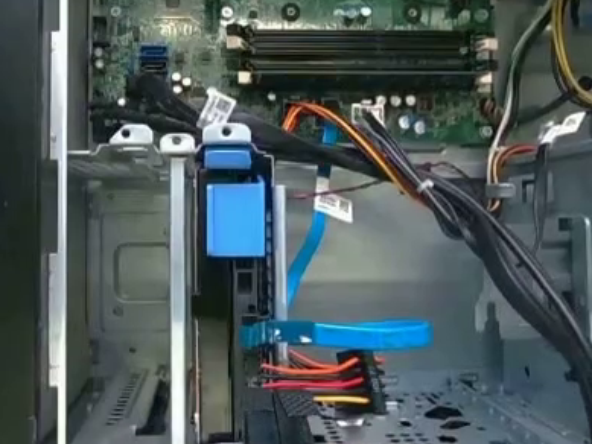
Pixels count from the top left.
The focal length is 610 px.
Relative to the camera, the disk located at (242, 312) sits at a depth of twenty-two centimetres.
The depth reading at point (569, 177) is thirty centimetres.
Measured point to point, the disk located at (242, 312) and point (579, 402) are nineteen centimetres apart.
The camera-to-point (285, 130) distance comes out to twenty-nine centimetres.
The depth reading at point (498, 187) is thirty-five centimetres.
